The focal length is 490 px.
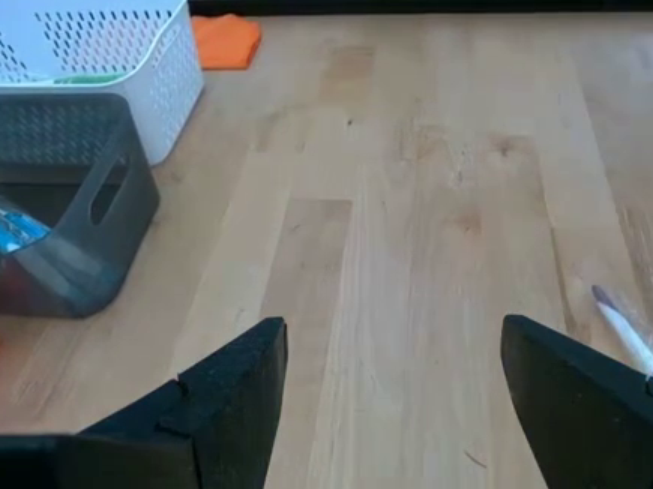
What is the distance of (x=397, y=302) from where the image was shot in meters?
0.304

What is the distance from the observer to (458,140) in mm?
392

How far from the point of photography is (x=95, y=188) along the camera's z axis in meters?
0.293

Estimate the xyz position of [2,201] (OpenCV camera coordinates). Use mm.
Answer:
(-257, -34, 394)

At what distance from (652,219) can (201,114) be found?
375 millimetres

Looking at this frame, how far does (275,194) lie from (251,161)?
46mm

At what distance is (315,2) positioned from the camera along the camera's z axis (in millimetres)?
539

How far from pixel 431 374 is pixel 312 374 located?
6.8 cm

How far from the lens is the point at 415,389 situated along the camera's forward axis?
268 millimetres

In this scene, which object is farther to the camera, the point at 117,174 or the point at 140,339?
the point at 117,174

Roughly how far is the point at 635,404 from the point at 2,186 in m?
0.479

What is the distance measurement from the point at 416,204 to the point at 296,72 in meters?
0.210

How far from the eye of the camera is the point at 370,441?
253 millimetres

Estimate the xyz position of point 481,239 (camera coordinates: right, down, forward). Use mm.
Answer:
(106, -4, 327)

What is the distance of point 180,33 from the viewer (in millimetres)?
413

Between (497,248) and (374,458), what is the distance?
0.158 metres

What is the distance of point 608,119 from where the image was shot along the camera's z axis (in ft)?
1.279

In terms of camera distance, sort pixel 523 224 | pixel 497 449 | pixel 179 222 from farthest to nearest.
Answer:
pixel 179 222, pixel 523 224, pixel 497 449

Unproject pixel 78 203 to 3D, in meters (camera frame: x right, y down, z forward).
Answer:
(-0.140, -0.023, 0.279)

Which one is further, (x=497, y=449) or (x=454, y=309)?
(x=454, y=309)

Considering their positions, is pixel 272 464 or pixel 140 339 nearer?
pixel 272 464

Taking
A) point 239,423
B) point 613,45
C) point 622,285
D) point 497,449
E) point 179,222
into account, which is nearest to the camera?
point 239,423

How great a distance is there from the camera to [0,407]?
0.289 m
